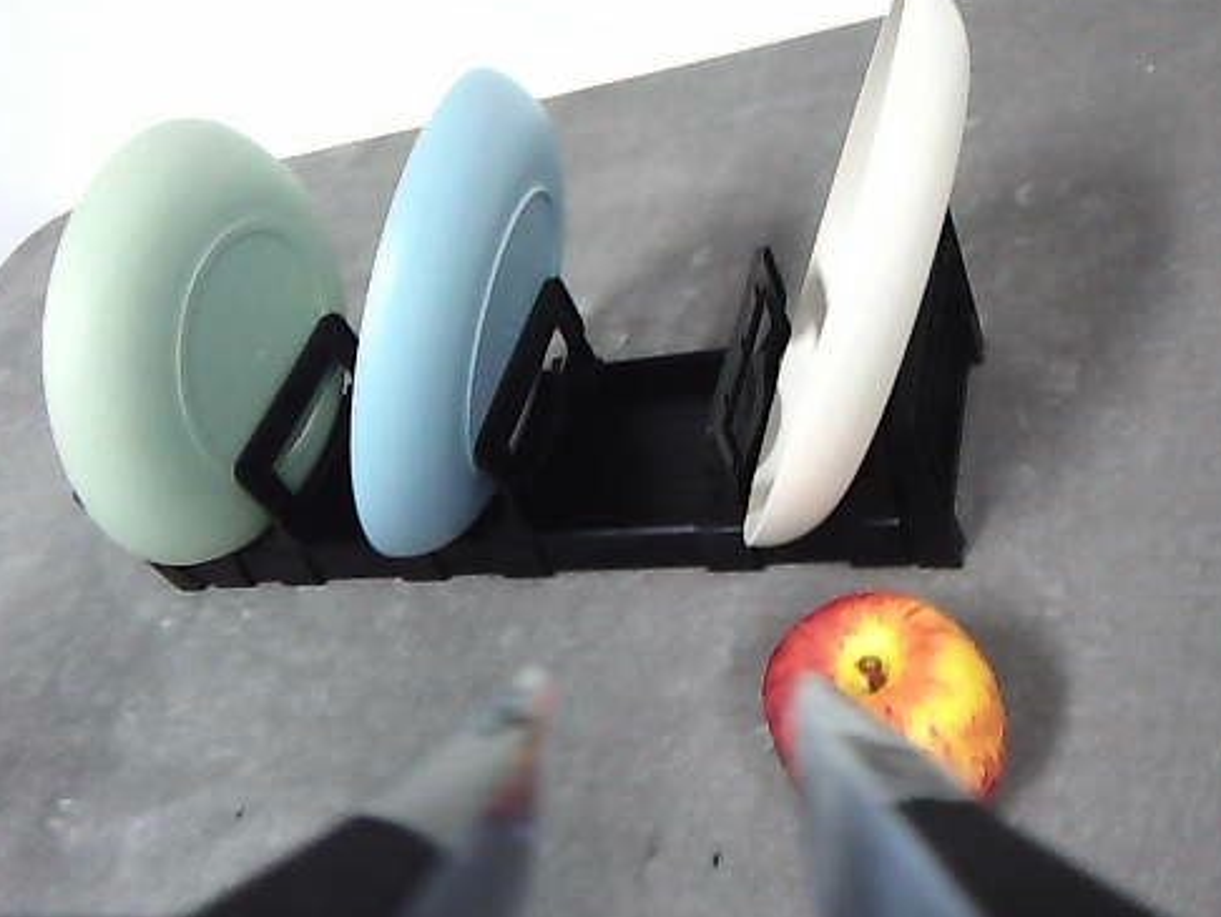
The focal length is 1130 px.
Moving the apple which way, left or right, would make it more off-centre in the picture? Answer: right
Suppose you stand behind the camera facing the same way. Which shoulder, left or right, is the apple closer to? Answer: right
